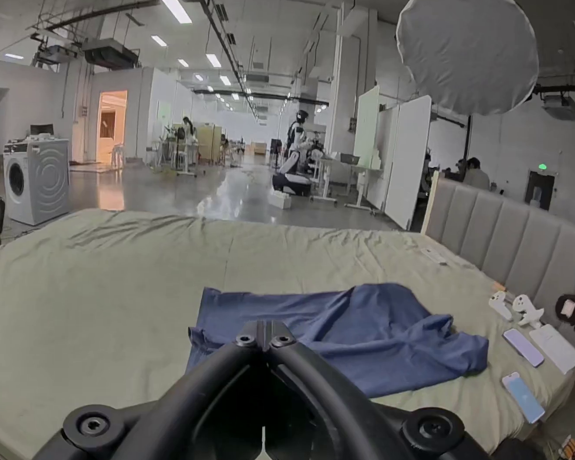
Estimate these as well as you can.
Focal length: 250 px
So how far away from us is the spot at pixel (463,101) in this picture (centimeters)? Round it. 111 centimeters, roughly.
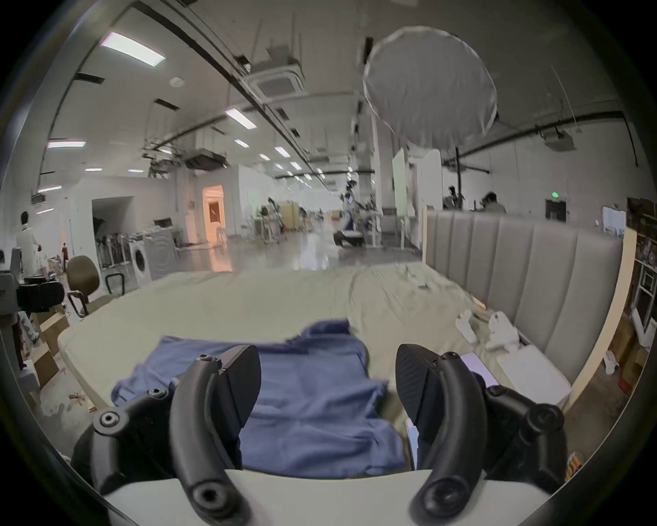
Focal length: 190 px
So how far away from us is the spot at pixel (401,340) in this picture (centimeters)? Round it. 51 centimeters, roughly.
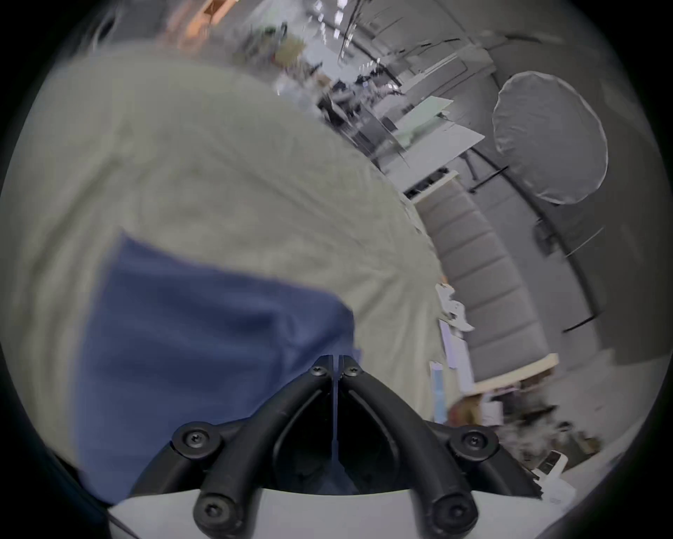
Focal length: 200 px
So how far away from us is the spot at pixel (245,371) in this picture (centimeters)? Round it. 14 centimeters, roughly.
